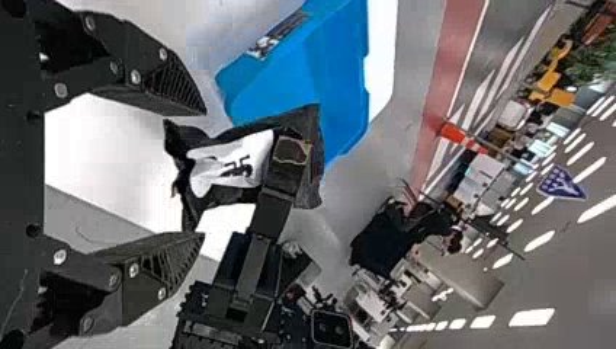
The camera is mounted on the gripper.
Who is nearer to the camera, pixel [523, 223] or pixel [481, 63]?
pixel [481, 63]
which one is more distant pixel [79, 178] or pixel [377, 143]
pixel [377, 143]
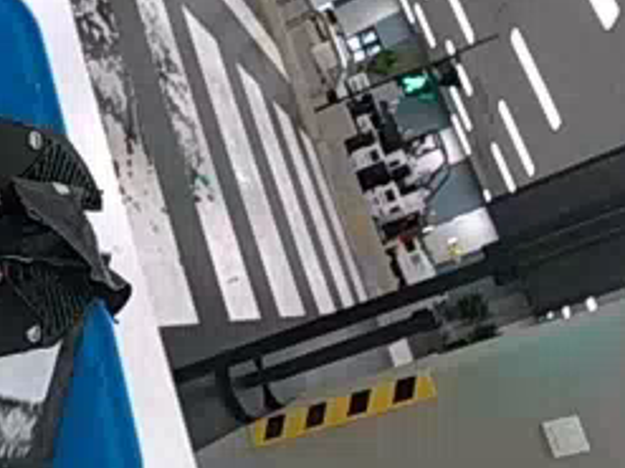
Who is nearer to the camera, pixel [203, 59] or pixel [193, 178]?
pixel [193, 178]
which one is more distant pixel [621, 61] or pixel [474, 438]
pixel [621, 61]
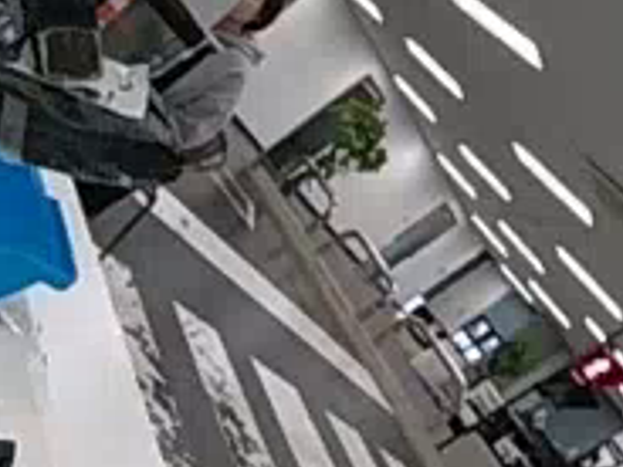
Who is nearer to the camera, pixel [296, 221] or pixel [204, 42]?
pixel [204, 42]
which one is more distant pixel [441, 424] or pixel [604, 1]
pixel [441, 424]
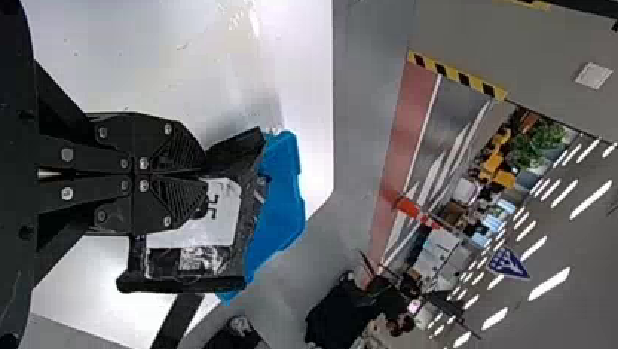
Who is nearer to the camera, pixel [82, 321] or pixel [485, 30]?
pixel [82, 321]
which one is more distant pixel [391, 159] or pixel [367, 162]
pixel [391, 159]
